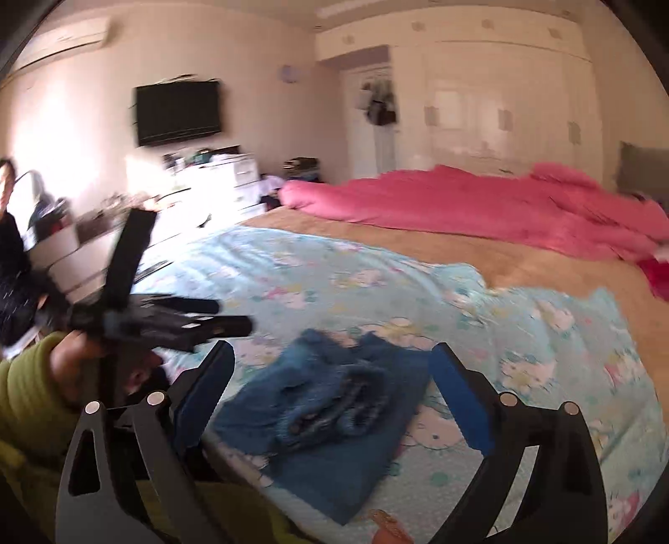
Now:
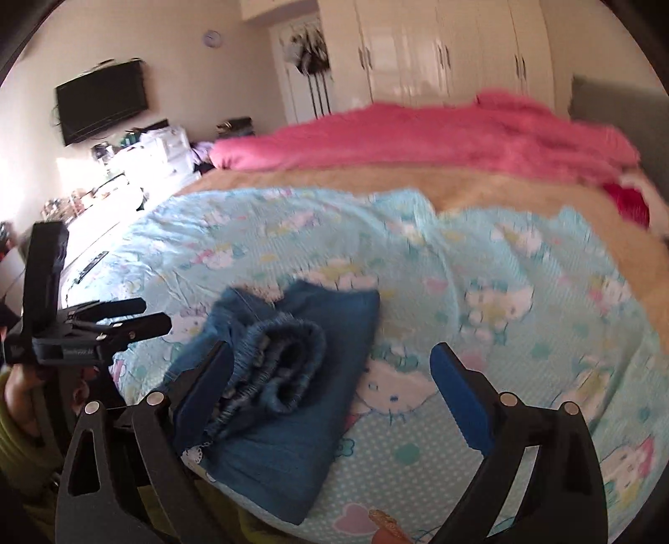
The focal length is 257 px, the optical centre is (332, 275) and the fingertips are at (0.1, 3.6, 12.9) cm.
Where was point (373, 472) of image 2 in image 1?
[410, 490]
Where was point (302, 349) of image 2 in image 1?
[373, 390]
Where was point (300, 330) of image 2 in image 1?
[375, 375]
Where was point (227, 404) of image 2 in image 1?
[309, 423]
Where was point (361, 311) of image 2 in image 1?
[419, 367]
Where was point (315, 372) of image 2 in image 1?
[383, 409]
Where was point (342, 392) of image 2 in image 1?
[398, 427]
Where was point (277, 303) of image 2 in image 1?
[352, 350]
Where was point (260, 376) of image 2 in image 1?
[340, 405]
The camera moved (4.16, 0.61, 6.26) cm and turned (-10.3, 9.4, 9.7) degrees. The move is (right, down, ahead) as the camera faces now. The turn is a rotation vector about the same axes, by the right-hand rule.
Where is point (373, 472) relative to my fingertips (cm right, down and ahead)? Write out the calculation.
Same point in image 1: (410, 490)
Lens distortion: too large to triangulate
Depth by eye ~ 14.7 cm
Right of the camera ~ 3.1 cm
Down from the camera ~ 14.5 cm
From the fingertips = (right, down, depth) - fingertips = (3.1, 14.5, 14.7) - (0.1, 3.6, 12.9) = (3.0, 10.9, 1.8) cm
Between the fingers? no
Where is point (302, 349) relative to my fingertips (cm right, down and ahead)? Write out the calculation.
Same point in image 1: (373, 390)
Lens distortion: too large to triangulate
Depth by eye ~ 20.2 cm
Right of the camera ~ -2.4 cm
Down from the camera ~ 6.0 cm
From the fingertips = (right, down, depth) - fingertips = (-2.4, 6.0, 20.2) - (0.1, 3.6, 12.9) = (-2.5, 2.4, 7.3) cm
Between the fingers? no
